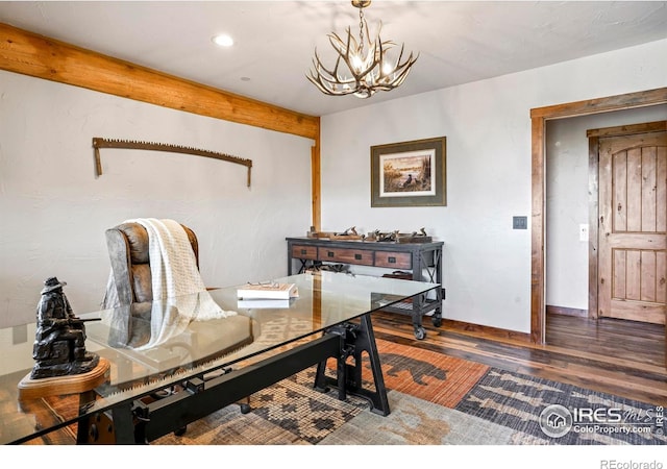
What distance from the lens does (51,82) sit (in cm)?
285

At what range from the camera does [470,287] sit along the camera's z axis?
393 centimetres

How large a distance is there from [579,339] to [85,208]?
172 inches

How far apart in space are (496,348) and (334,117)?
128 inches

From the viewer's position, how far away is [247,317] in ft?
5.74

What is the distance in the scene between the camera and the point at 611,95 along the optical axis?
3141 mm

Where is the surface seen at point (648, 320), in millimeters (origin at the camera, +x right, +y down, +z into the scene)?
(3292, 898, 4102)

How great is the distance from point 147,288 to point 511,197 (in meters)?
3.13

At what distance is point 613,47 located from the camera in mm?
3041

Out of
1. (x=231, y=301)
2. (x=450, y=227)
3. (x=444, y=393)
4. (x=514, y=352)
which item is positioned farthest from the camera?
(x=450, y=227)

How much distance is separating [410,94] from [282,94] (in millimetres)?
1354

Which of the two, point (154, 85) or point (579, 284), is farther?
point (579, 284)

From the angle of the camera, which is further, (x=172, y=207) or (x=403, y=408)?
(x=172, y=207)

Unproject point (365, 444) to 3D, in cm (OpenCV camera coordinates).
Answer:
(16, 103, 193)

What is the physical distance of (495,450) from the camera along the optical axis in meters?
1.39

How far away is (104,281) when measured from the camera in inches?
125

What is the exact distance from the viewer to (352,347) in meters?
2.32

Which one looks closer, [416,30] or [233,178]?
[416,30]

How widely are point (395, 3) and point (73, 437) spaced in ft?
9.29

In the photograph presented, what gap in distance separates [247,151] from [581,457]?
3.79m

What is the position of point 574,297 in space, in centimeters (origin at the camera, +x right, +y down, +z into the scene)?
(275, 72, 448)

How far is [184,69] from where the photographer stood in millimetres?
3420

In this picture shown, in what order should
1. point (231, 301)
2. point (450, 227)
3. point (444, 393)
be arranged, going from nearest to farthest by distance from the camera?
point (231, 301) → point (444, 393) → point (450, 227)
